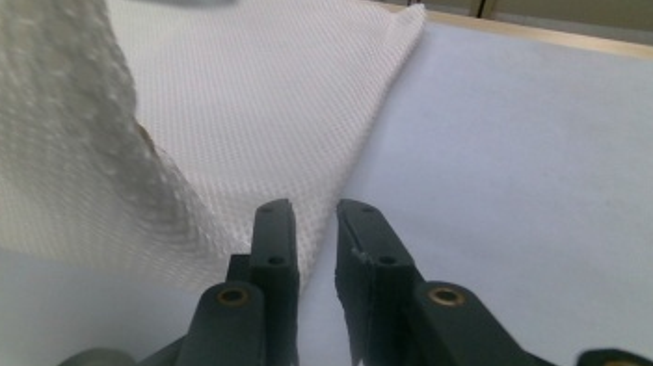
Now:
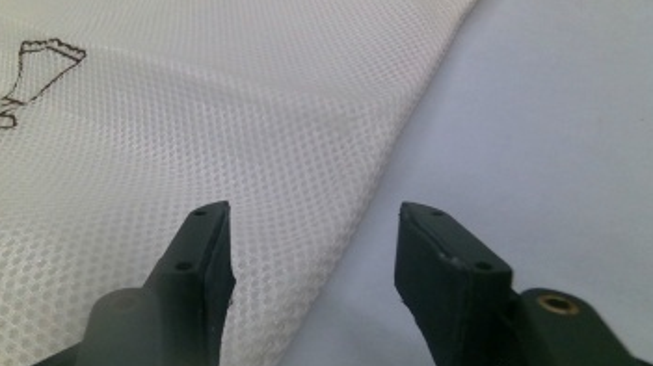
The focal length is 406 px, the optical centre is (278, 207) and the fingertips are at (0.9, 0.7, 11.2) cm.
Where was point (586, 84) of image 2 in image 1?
[496, 140]
